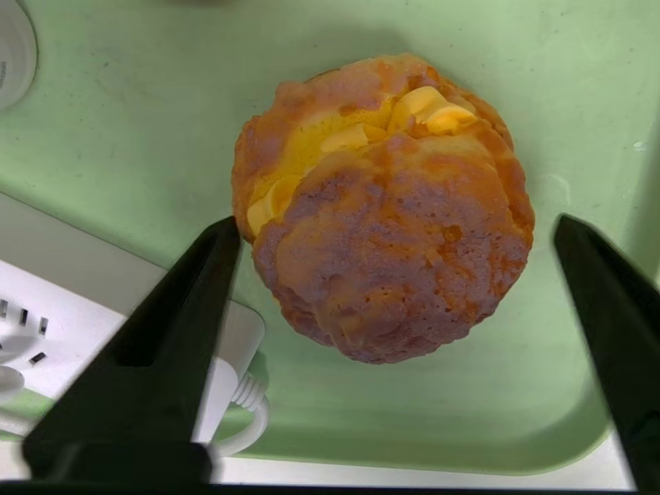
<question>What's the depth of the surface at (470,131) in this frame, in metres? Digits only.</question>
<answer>0.091</answer>
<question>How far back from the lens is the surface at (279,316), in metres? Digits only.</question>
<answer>0.167</answer>
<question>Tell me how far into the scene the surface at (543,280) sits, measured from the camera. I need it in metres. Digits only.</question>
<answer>0.145</answer>
